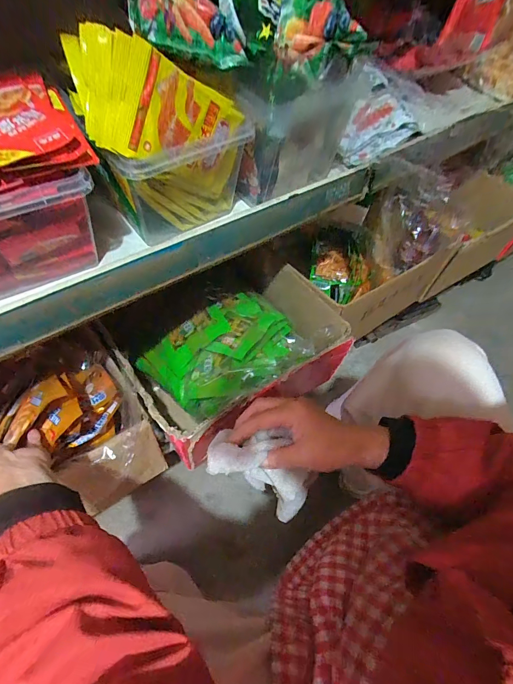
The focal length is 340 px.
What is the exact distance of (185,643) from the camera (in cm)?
18.6

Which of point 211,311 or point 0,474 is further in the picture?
point 211,311

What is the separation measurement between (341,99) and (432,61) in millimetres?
325

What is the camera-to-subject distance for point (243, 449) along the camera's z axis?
314 mm

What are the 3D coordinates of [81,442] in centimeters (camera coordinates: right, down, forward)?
(-23.9, 14.3, 43.3)

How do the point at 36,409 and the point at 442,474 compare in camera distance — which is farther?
the point at 36,409

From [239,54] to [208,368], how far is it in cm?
35.6

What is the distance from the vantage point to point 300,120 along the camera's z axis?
0.42m

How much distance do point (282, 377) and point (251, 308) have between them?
0.452 ft

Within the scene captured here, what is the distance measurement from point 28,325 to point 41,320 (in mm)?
13

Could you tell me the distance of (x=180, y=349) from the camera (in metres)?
0.55

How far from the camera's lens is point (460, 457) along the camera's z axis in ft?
1.00

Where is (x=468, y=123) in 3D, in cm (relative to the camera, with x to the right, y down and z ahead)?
(32.9, -32.8, 62.9)

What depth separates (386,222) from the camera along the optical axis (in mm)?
677

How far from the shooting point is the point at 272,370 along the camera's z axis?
22.84 inches

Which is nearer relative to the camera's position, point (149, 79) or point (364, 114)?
point (149, 79)

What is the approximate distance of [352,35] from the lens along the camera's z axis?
41.6 cm

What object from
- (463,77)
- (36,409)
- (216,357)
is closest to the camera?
(36,409)

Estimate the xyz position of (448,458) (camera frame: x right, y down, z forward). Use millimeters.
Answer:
(170, 111, 307)

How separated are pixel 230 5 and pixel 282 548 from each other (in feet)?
2.55

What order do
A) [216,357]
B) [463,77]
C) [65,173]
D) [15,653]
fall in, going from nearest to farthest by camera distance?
[15,653] → [65,173] → [216,357] → [463,77]

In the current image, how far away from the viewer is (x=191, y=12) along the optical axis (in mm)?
329

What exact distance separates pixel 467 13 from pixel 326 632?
0.83 meters
